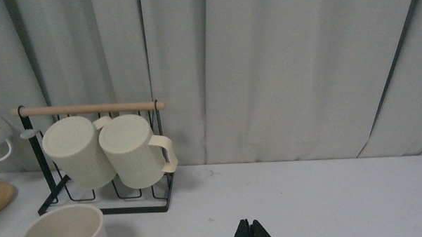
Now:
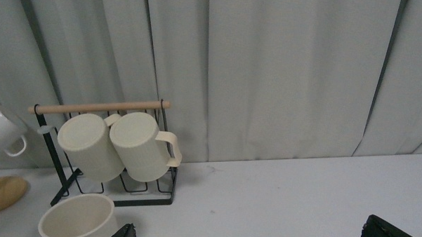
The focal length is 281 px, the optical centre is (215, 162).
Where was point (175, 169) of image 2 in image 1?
[171, 173]
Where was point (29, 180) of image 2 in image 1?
[17, 185]
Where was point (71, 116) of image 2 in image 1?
[59, 118]
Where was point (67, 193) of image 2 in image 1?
[56, 200]
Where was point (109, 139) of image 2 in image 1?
[99, 144]
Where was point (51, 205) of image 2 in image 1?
[39, 213]
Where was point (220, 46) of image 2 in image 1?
[219, 42]
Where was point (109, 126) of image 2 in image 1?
[98, 130]
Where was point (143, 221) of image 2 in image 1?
[137, 231]
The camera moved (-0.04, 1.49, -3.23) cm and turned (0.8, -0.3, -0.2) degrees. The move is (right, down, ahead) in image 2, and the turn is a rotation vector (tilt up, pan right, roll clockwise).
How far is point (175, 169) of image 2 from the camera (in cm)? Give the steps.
Match in image 1: (171, 173)
Lens distortion: small
Without the rotation = (171, 173) rotated by (-0.8, 0.3, 0.2) degrees = (172, 177)
Disparity in y = 177 - 169 = 8 px, too small to triangulate
Estimated depth ≈ 61.4 cm
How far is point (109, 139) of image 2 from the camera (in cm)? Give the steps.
Match in image 1: (99, 144)
Lens distortion: small
Without the rotation = (99, 144) rotated by (-0.8, 0.3, 0.2) degrees = (101, 148)
Disparity in y = 148 - 139 = 9 px, too small to triangulate
Estimated depth ≈ 44.4 cm
